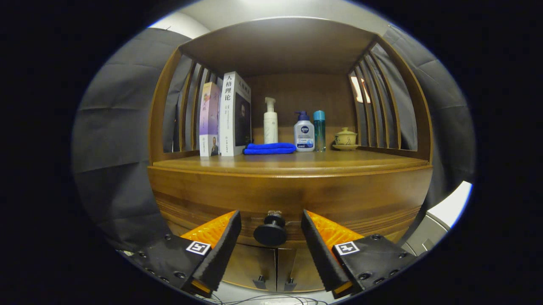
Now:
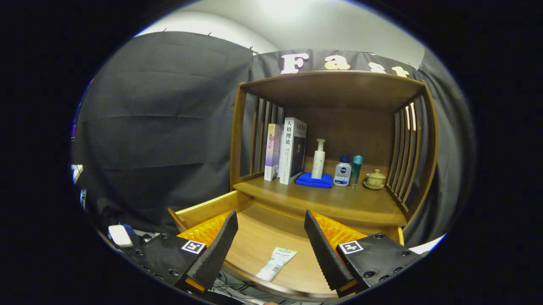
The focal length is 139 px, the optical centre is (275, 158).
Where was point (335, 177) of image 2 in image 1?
[297, 140]
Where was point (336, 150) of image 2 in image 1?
[288, 119]
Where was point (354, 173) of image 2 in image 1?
[319, 132]
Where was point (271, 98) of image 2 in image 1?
[209, 64]
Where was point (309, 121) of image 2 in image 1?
[253, 87]
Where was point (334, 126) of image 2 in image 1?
[281, 91]
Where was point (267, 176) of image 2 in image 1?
[203, 150]
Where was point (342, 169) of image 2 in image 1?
[304, 128]
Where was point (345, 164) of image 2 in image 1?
[305, 122]
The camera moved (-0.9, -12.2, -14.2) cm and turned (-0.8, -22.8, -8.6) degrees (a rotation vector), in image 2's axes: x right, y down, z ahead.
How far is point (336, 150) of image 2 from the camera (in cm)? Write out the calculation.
Same point in image 1: (288, 119)
Lens distortion: too large to triangulate
Depth ≈ 57.1 cm
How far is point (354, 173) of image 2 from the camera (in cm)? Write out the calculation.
Same point in image 1: (319, 132)
Lens distortion: too large to triangulate
Depth ≈ 45.3 cm
